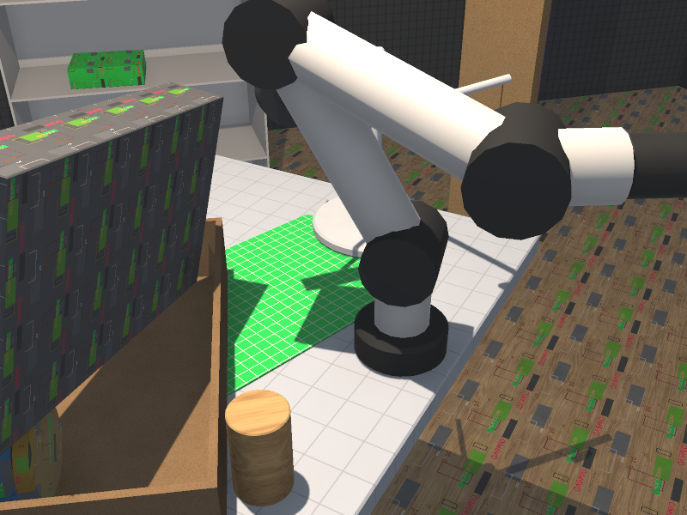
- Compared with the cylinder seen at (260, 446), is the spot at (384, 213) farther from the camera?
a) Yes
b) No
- a) Yes
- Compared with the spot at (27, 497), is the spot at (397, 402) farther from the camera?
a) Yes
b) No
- a) Yes
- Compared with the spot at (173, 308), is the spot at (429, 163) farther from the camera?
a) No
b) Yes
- b) Yes
